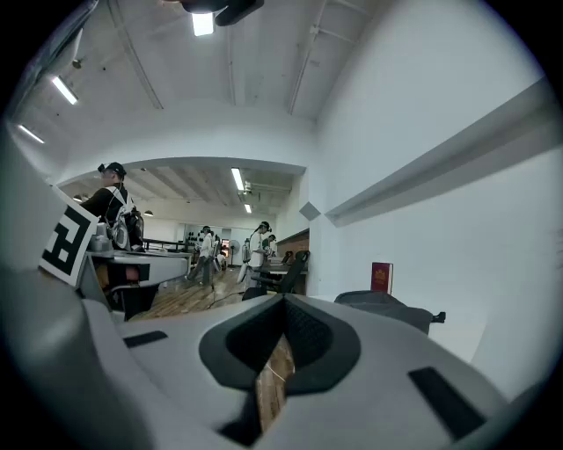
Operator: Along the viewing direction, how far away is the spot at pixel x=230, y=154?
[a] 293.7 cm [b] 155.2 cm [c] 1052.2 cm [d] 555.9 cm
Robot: [b]
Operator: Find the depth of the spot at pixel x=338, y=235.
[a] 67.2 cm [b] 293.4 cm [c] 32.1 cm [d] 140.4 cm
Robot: [d]
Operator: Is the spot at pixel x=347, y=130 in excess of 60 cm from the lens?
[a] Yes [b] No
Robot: [a]
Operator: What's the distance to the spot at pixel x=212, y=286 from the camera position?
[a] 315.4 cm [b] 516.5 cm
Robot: [a]
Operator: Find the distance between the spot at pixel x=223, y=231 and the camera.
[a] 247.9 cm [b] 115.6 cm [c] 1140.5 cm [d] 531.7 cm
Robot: [d]
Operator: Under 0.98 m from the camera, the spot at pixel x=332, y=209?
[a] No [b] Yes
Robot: [a]
